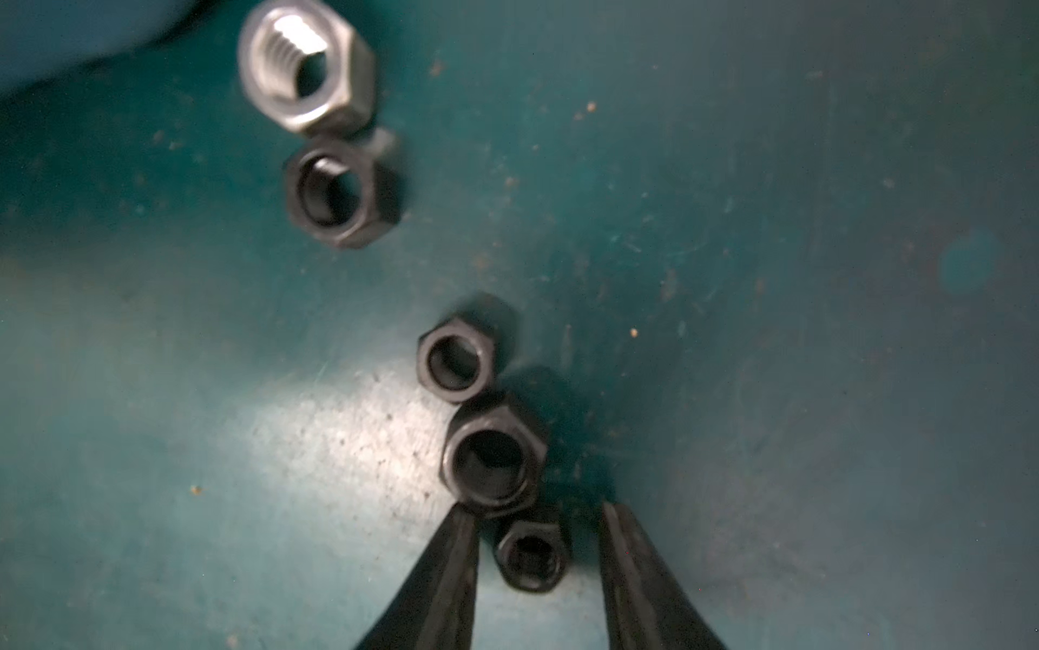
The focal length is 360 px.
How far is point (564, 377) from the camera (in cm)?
9.4
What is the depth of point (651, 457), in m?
0.095
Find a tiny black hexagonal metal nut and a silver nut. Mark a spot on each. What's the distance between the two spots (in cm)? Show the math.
Tiny black hexagonal metal nut: pixel (456, 346), depth ≈ 9.3 cm
Silver nut: pixel (294, 32), depth ≈ 8.0 cm
Gap across the image ≈ 7.3 cm
Depth gap = 9.3 − 8.0 = 1.3 cm
Total distance = √(gap across the image² + depth gap²) = √(7.3² + 1.3²) = 7.4 cm
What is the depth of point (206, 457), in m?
0.103
